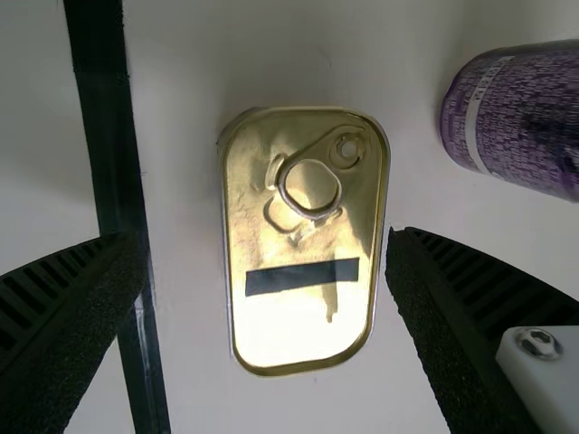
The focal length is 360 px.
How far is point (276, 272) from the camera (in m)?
0.124
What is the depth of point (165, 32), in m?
0.134
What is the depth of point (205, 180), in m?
0.156
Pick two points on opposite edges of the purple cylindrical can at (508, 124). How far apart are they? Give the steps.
True size ≈ 5.4 cm
Opposite edges: (508, 48), (508, 182)
Size in pixels = 182 − 48 = 134 px
